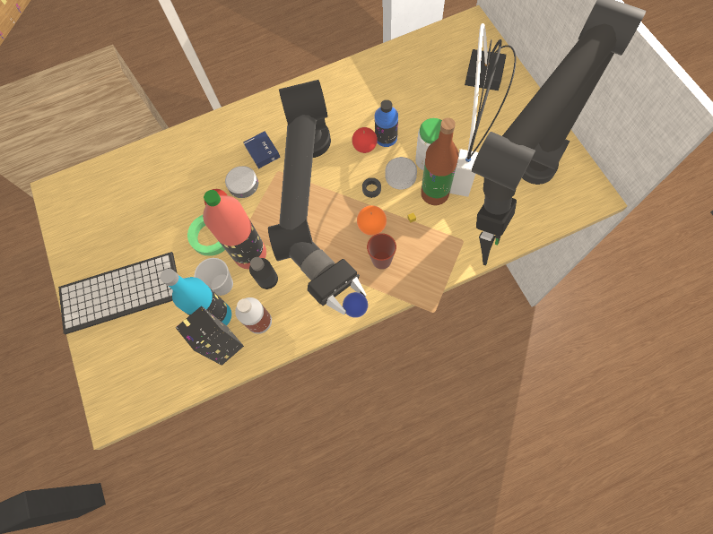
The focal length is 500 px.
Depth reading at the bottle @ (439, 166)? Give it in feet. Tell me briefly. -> Somewhere near 3.8 ft.
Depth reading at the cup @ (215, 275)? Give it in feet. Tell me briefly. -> Somewhere near 4.2 ft.
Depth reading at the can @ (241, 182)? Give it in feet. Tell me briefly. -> Somewhere near 4.4 ft.
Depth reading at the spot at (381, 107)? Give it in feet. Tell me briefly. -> Somewhere near 4.2 ft.
